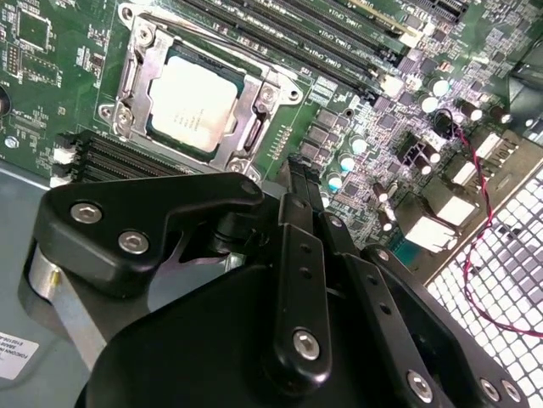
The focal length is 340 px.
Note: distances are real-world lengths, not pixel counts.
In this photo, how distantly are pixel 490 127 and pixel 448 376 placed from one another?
5.79 inches

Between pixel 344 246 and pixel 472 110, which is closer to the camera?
pixel 344 246

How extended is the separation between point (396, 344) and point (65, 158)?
0.649ft

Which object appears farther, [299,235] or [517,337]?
[517,337]

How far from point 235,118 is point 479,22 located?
5.11 inches

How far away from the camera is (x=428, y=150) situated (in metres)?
0.187

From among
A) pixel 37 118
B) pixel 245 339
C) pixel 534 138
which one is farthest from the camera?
pixel 37 118

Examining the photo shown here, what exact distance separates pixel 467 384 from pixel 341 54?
15.0 centimetres

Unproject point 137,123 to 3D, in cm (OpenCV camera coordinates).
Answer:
(-7.6, -4.5, 19.1)

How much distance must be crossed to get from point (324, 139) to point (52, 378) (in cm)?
16.9

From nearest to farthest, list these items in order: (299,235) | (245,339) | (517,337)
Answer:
(245,339)
(299,235)
(517,337)

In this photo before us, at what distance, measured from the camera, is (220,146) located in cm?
19.4

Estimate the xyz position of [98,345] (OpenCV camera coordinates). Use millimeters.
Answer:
(-32, 26, 62)

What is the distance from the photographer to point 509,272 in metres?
0.150

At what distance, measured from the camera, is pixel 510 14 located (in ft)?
0.521

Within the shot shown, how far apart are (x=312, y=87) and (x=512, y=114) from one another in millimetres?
106

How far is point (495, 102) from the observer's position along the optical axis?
0.585 ft

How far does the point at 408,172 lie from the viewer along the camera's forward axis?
7.95 inches

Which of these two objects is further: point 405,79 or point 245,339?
point 405,79

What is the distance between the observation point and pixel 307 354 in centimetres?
6.0

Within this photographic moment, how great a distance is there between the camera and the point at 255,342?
0.219 ft

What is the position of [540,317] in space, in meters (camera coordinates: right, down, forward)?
(0.105, 0.044, 0.128)

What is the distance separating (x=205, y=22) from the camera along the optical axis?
0.167m
